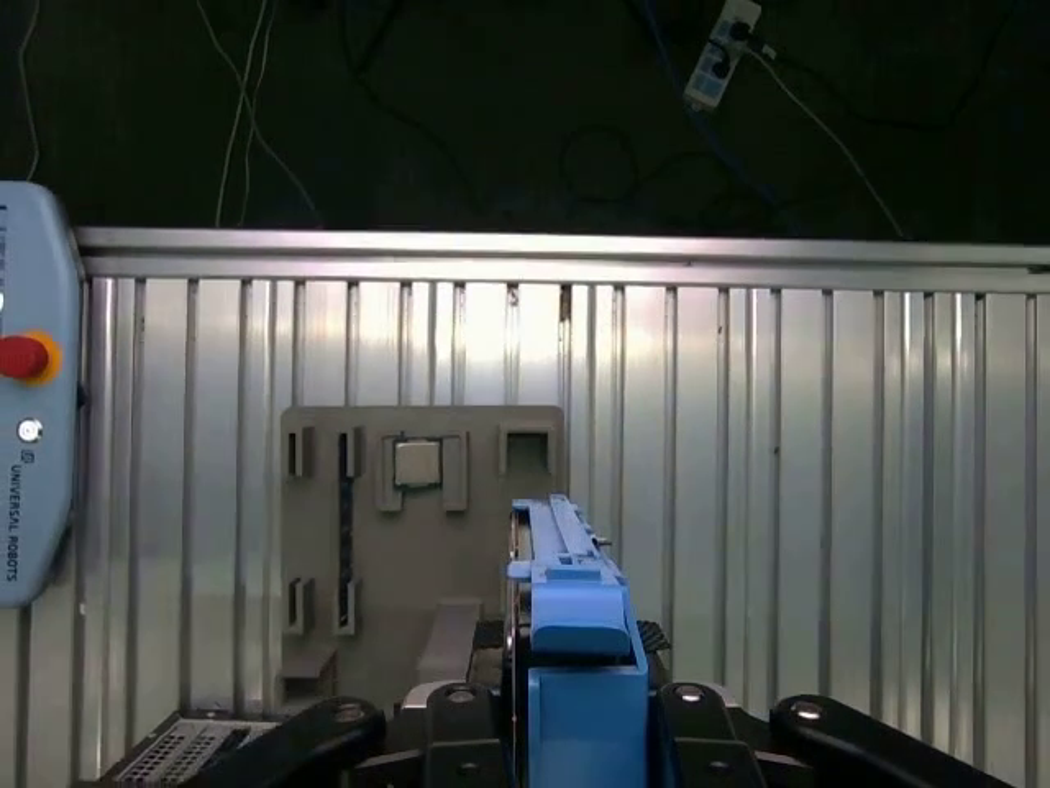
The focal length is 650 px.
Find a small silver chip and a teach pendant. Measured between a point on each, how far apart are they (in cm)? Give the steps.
Small silver chip: at (417, 463), depth ≈ 46.9 cm
Teach pendant: at (25, 394), depth ≈ 44.8 cm
Difference in the image plane ≈ 27.5 cm
Depth difference = 46.9 − 44.8 = 2.1 cm
Total distance = √(difference in the image plane² + depth difference²) = √(27.5² + 2.1²) = 27.6 cm
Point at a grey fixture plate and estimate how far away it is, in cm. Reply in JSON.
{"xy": [493, 567], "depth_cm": 47.7}
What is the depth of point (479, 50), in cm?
131.3
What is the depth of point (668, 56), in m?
1.322
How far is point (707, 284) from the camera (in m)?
0.494
